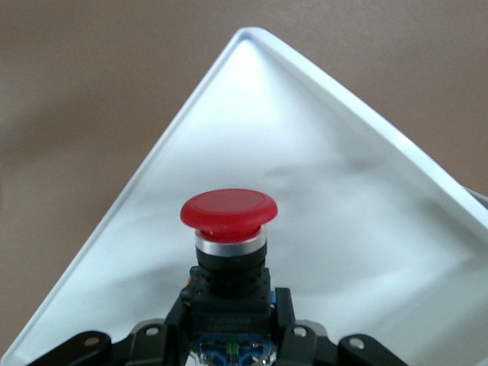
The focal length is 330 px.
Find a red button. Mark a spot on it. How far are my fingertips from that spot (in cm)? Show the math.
Where the fingertips would meet: at (237, 307), depth ~ 16.4 cm
Red button: at (229, 215), depth ~ 12.5 cm
Forward = object depth - fingertip depth = 12.5 - 16.4 = -3.9 cm
Right of the fingertips ~ 0.0 cm
Down from the fingertips ~ -5.0 cm
Total distance = sqrt(forward**2 + right**2 + down**2) = sqrt((-3.9)**2 + 0.0**2 + (-5.0)**2) = 6.3 cm
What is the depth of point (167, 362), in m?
0.107
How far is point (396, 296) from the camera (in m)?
0.248
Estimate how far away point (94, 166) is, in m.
0.330
